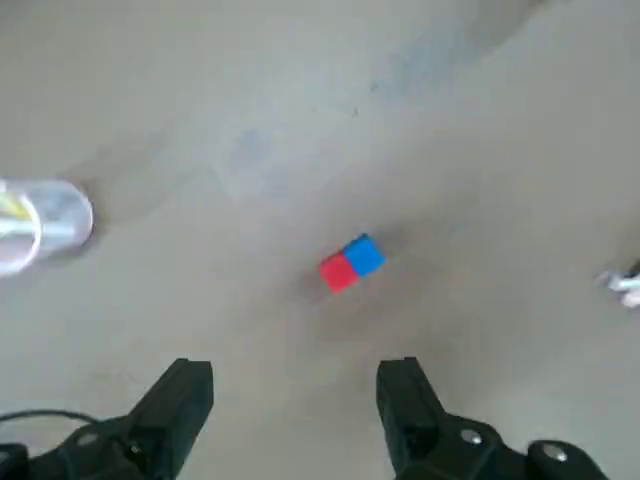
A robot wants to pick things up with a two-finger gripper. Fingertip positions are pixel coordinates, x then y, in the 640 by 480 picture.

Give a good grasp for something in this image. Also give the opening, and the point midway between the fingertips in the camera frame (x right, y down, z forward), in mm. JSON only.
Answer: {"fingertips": [[337, 241], [363, 279]], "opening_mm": 57, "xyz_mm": [34, 20, 474]}

